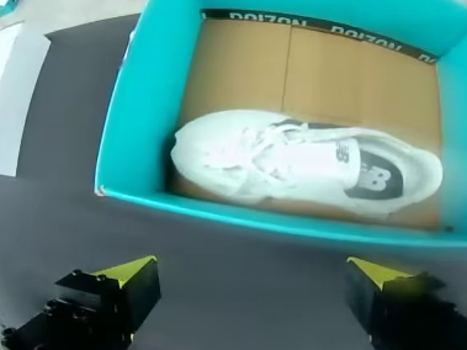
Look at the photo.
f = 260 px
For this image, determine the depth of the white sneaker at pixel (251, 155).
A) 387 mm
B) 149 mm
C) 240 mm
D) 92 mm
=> C
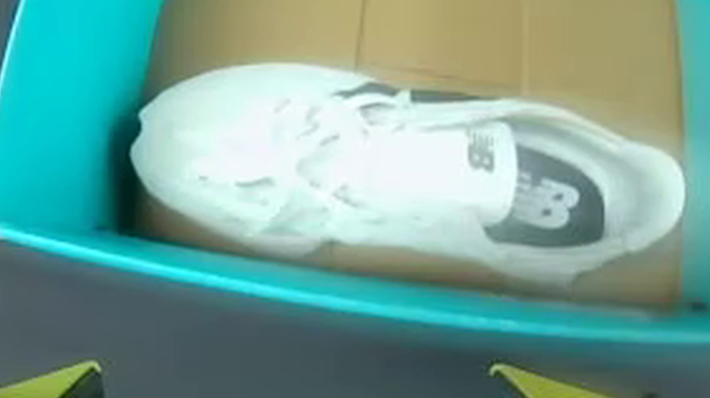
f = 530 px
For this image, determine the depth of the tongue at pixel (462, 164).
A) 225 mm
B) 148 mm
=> A
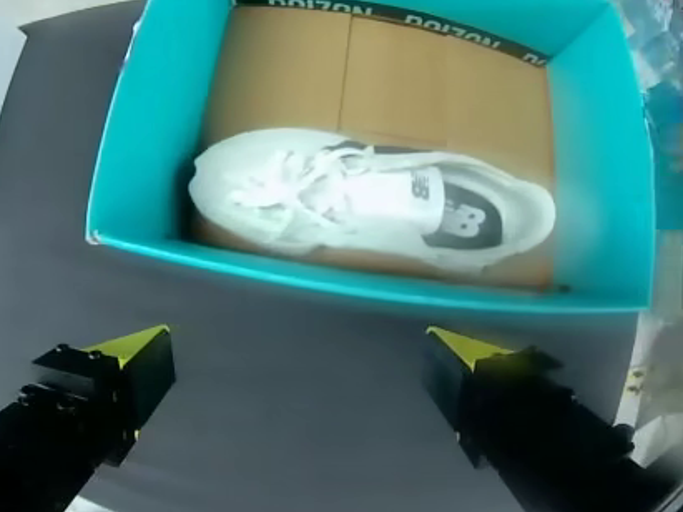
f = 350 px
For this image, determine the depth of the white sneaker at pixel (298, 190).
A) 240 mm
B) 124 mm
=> A
